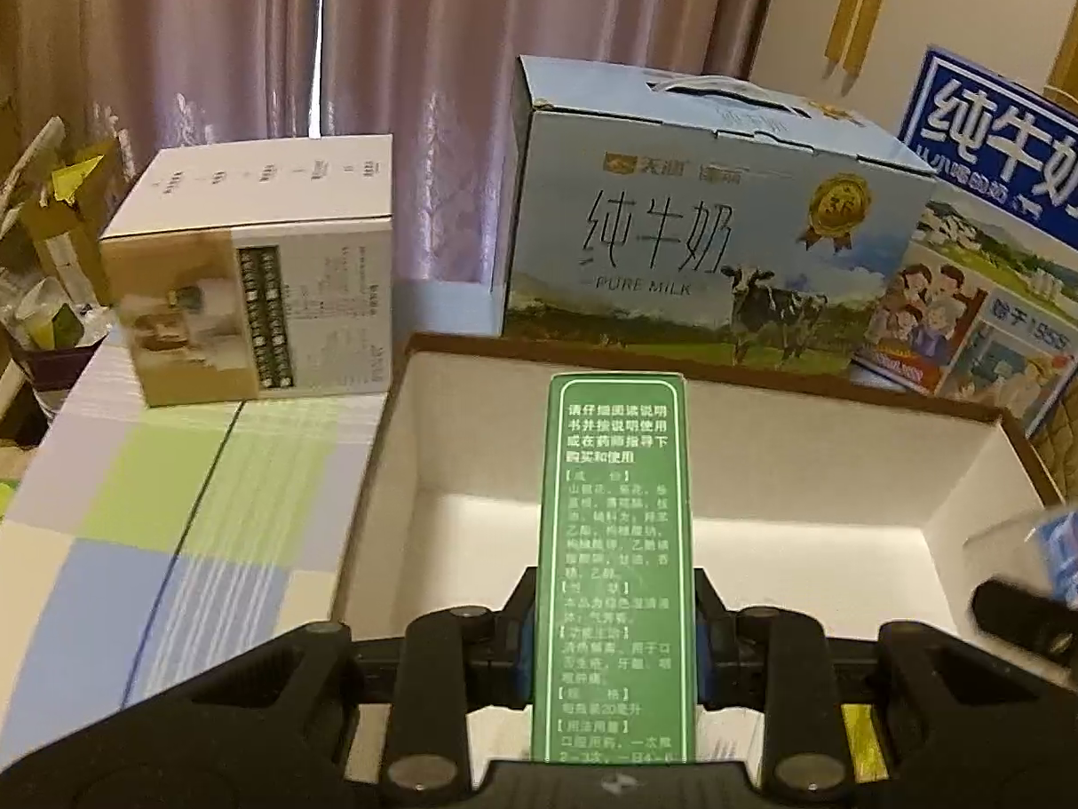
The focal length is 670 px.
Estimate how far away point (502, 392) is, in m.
0.32
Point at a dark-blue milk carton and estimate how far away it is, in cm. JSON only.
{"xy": [1017, 248], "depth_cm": 43.6}
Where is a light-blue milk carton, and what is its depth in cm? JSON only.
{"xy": [706, 248], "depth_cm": 39.9}
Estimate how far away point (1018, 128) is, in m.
0.39
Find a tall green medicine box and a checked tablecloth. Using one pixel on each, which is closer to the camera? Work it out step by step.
Tall green medicine box: pixel (614, 534), depth ≈ 11.8 cm
Checked tablecloth: pixel (147, 496), depth ≈ 32.2 cm
Comparison: 11.8 < 32.2
Closer: tall green medicine box
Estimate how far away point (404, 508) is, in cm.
32.3
